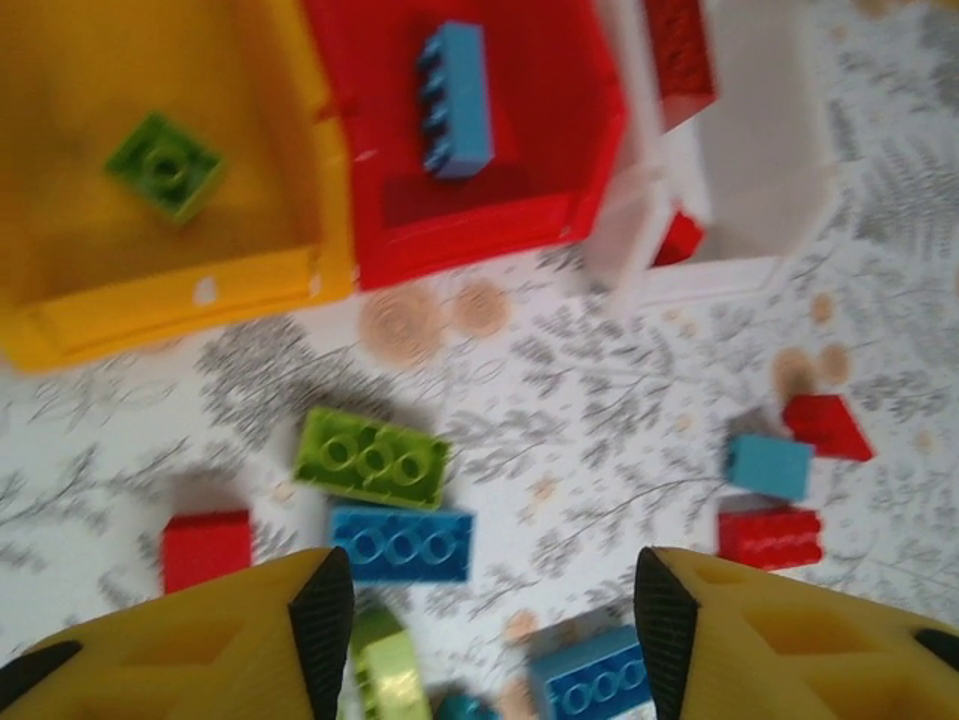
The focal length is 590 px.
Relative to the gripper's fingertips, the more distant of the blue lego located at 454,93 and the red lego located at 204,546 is the blue lego.
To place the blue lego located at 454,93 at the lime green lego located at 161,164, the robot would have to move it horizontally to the left in the image.
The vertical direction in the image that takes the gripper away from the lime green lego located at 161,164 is down.
